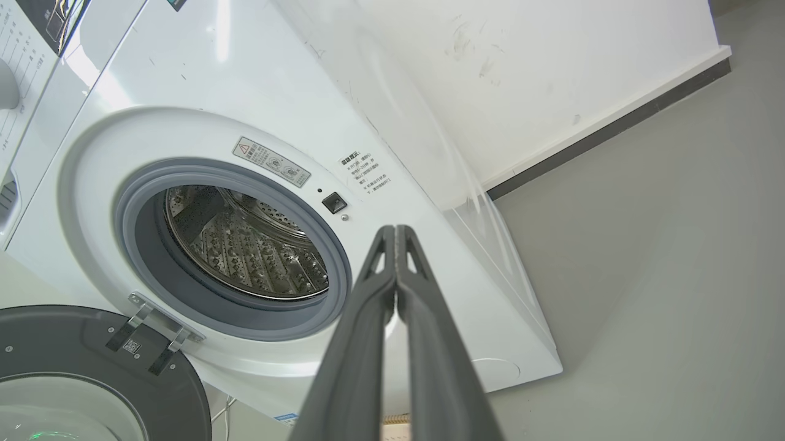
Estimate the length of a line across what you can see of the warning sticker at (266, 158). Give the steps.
Physical size ≈ 8.2 cm
Edge pixels: (237, 144), (306, 179)
Size in pixels = √((306 − 237)² + (179 − 144)²) = 77 px
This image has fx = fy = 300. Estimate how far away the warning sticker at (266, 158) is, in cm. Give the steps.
Distance from the camera = focal length × physical size / size in pixels = 300 × 8.2 / 77 = 31.9 cm
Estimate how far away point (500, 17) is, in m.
0.715
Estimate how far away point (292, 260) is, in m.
0.846
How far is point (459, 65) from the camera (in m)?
0.789
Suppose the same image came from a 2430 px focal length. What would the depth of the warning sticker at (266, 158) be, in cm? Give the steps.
Distance from the camera = focal length × physical size / size in pixels = 2430 × 8.2 / 77 = 258.8 cm
